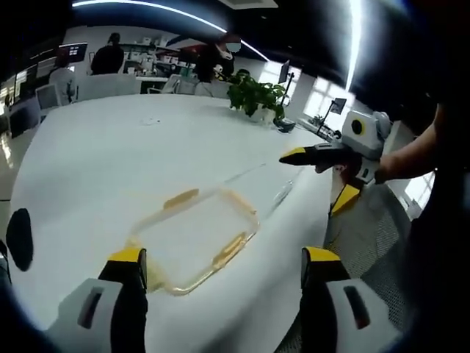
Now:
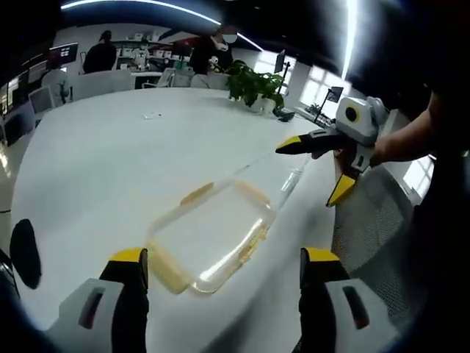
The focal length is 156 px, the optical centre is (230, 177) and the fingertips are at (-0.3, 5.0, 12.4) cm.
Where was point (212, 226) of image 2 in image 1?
[193, 231]
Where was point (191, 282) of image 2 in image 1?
[166, 281]
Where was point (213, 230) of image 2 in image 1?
[193, 234]
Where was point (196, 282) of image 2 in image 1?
[171, 281]
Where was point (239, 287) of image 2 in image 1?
[215, 291]
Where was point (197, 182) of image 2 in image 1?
[185, 188]
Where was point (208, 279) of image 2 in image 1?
[183, 280]
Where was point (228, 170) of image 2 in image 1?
[219, 178]
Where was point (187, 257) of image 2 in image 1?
[166, 257]
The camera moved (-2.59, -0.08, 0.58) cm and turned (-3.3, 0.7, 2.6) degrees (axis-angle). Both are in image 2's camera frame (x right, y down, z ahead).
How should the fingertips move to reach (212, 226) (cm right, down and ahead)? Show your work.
Same point in image 1: (193, 231)
Lens distortion: too large to triangulate
Depth by eye ≈ 20.1 cm
Right of the camera ≈ -2.4 cm
Down from the camera ≈ 6.6 cm
Offset = (right, down, depth) - fingertips = (-2.4, 6.6, 20.1) - (-0.3, 5.0, 12.4) = (-2.1, 1.6, 7.7) cm
Between the fingers? no
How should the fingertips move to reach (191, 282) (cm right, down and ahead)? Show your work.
Same point in image 1: (166, 281)
Lens distortion: too large to triangulate
Depth by eye ≈ 13.4 cm
Right of the camera ≈ -4.2 cm
Down from the camera ≈ 11.2 cm
Offset = (right, down, depth) - fingertips = (-4.2, 11.2, 13.4) - (-0.3, 5.0, 12.4) = (-3.9, 6.2, 1.0) cm
Between the fingers? no
